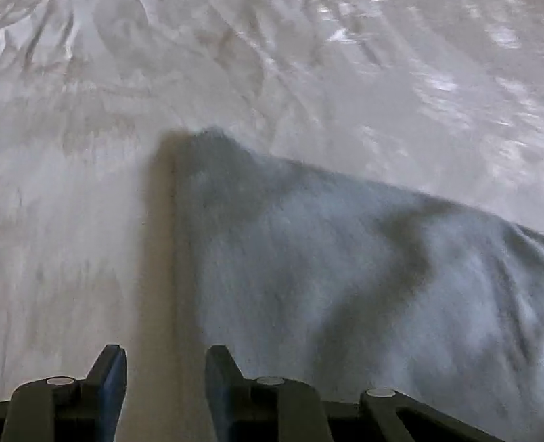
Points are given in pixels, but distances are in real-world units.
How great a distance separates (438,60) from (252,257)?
12.53 inches

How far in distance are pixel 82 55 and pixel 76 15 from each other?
6.5 centimetres

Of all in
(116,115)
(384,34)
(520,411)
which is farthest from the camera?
(384,34)

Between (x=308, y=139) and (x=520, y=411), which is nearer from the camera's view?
(x=520, y=411)

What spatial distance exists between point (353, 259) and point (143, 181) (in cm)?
13.1

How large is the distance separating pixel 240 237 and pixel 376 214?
8.8 cm

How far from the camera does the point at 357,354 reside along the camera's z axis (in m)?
0.231

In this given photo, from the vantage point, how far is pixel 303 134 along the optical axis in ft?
1.151

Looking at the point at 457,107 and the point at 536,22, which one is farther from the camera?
the point at 536,22

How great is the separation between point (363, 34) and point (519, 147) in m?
0.175

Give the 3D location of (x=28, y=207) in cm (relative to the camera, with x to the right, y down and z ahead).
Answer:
(-13.8, -0.9, 26.7)

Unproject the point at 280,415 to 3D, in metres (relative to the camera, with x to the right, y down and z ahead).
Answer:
(0.003, 0.036, 0.090)

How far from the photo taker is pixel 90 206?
277 millimetres

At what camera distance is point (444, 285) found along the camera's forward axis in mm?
271

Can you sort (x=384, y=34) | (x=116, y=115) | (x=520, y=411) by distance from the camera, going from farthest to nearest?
(x=384, y=34) > (x=116, y=115) > (x=520, y=411)

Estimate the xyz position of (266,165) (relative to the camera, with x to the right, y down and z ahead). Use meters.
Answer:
(-0.003, -0.033, 0.303)

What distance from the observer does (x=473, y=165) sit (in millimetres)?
375

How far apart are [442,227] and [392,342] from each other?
0.098m

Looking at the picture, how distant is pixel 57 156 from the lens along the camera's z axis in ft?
0.962

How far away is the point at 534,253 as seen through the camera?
12.52 inches

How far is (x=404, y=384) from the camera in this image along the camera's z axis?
0.226 m

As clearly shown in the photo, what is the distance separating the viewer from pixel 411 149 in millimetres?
368

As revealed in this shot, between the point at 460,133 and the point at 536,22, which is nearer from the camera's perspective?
the point at 460,133
